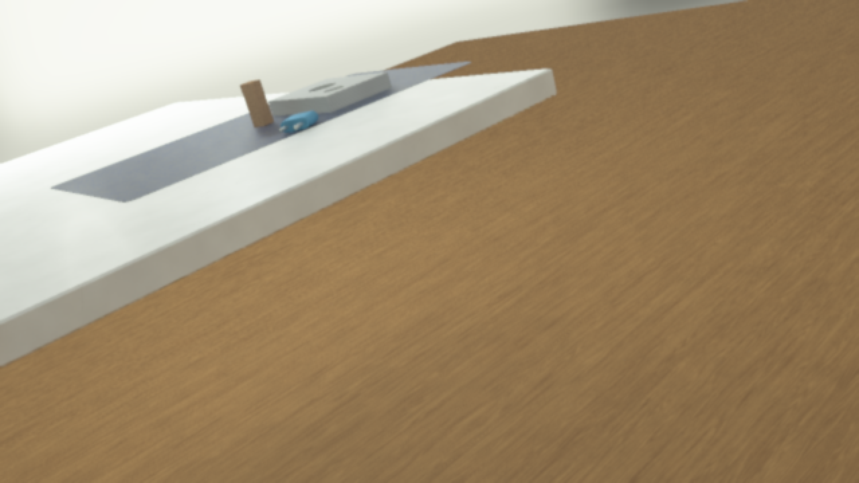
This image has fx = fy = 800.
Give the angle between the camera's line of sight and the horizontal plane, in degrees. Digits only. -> 19
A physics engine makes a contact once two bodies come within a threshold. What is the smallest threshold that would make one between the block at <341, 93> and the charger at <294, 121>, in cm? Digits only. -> 4.1
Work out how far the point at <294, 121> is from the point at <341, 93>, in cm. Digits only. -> 9.4
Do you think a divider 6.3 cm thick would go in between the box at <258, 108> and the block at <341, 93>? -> nope
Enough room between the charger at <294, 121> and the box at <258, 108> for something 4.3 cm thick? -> yep
